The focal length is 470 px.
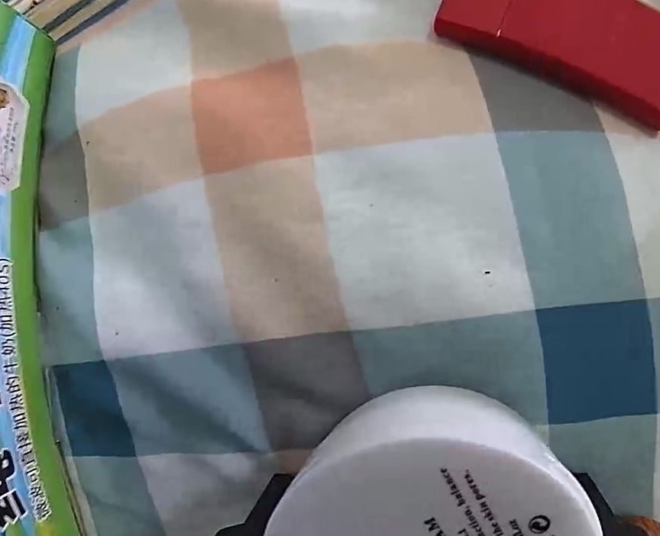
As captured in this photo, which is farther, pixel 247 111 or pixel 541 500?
pixel 247 111

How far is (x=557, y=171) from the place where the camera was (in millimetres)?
97

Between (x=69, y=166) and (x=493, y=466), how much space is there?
0.137 meters

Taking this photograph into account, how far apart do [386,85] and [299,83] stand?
0.021 metres

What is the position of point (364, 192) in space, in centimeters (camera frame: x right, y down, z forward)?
(0.7, -1.7, 10.5)

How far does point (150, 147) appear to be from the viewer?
0.389 feet

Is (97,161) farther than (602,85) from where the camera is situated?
Yes

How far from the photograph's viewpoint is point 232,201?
11.2cm

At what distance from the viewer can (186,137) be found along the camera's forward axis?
0.381 ft

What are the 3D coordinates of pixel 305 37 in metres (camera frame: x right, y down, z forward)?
(-0.009, -0.059, 0.111)

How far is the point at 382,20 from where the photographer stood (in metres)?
0.107

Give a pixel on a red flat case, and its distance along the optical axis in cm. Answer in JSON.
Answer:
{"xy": [567, 29], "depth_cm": 9.5}

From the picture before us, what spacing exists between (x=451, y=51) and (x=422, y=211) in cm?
4.2

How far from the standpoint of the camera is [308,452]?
0.106 metres

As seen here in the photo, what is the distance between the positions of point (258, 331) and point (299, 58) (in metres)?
0.068

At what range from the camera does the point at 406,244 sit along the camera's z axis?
0.103 metres

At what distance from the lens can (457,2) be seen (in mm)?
101

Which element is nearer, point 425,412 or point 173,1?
point 425,412

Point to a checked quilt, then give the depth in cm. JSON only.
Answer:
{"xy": [396, 205], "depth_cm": 10.4}
